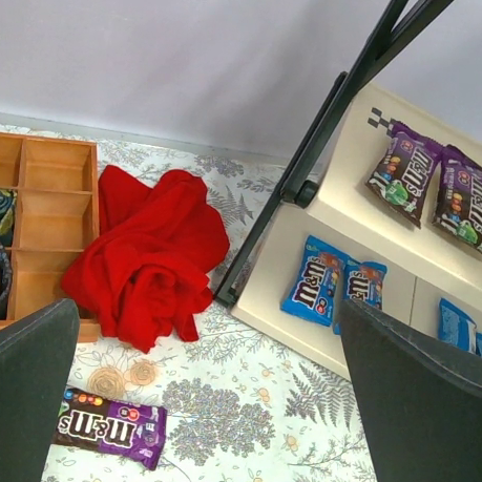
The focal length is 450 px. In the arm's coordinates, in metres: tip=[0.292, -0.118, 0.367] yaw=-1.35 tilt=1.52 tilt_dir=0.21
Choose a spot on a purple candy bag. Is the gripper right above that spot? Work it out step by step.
Purple candy bag: pixel (105, 425)
Where the gripper would land: (95, 481)
Offset right in the picture ≈ 0.001 m
Offset up in the picture ≈ 0.046 m
Picture right, in the arm's axes = (cos(yaw), sin(yaw)) = (cos(-1.35), sin(-1.35)) = (0.219, -0.976)
Picture up, in the arm's axes = (-sin(yaw), cos(yaw)) = (0.976, 0.219)
Move = offset right × picture right + offset up × picture up = 0.001 × (0.219, -0.976) + 0.046 × (0.976, 0.219) = (0.045, 0.009) m
Target = tip + move = (0.292, -0.118) + (0.045, 0.009) = (0.337, -0.109) m
Distance to move = √(0.045² + 0.009²) = 0.046 m
Lined up (within 0.02 m)? 0.046 ≥ 0.02, so no
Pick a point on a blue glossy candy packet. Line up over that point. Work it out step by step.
Blue glossy candy packet: pixel (309, 301)
Where the gripper would land: (95, 481)
Offset right in the picture ≈ 0.223 m
Offset up in the picture ≈ 0.206 m
Picture right, in the arm's axes = (cos(yaw), sin(yaw)) = (cos(-1.35), sin(-1.35)) = (0.219, -0.976)
Picture up, in the arm's axes = (-sin(yaw), cos(yaw)) = (0.976, 0.219)
Move = offset right × picture right + offset up × picture up = 0.223 × (0.219, -0.976) + 0.206 × (0.976, 0.219) = (0.250, -0.173) m
Target = tip + move = (0.292, -0.118) + (0.250, -0.173) = (0.542, -0.291) m
Distance to move = √(0.250² + (-0.173)²) = 0.304 m
Lined up already (within 0.02 m)? 0.304 ≥ 0.02, so no
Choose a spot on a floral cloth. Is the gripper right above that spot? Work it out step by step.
Floral cloth: pixel (266, 433)
Where the gripper would land: (95, 481)
Offset right in the picture ≈ 0.177 m
Offset up in the picture ≈ 0.059 m
Picture right, in the arm's axes = (cos(yaw), sin(yaw)) = (cos(-1.35), sin(-1.35)) = (0.219, -0.976)
Picture up, in the arm's axes = (-sin(yaw), cos(yaw)) = (0.976, 0.219)
Move = offset right × picture right + offset up × picture up = 0.177 × (0.219, -0.976) + 0.059 × (0.976, 0.219) = (0.096, -0.160) m
Target = tip + move = (0.292, -0.118) + (0.096, -0.160) = (0.388, -0.278) m
Distance to move = √(0.096² + (-0.160)²) = 0.187 m
Lined up (within 0.02 m)? 0.187 ≥ 0.02, so no
